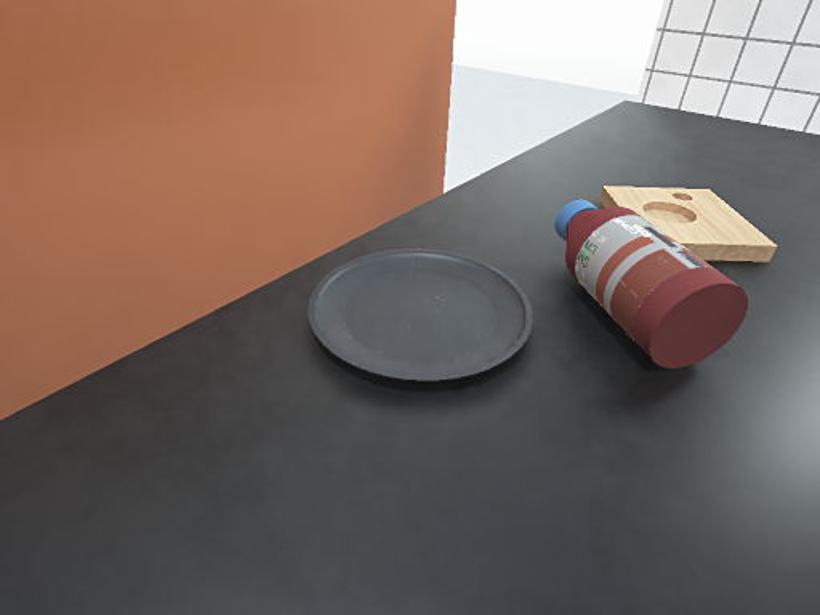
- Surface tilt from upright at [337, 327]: 74°
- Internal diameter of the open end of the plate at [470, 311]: 4.9 inches
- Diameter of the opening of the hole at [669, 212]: 1.6 inches
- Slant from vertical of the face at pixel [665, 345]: 0°
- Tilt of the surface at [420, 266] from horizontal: 14°
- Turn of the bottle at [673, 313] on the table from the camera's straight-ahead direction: 15°
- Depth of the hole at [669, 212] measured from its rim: 0.3 inches
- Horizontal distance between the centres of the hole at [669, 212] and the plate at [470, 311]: 9.4 inches
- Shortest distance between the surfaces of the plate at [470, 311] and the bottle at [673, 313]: 1.4 inches
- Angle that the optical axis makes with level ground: 36°
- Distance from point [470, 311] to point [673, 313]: 4.3 inches
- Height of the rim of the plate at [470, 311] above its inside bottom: 0.3 inches
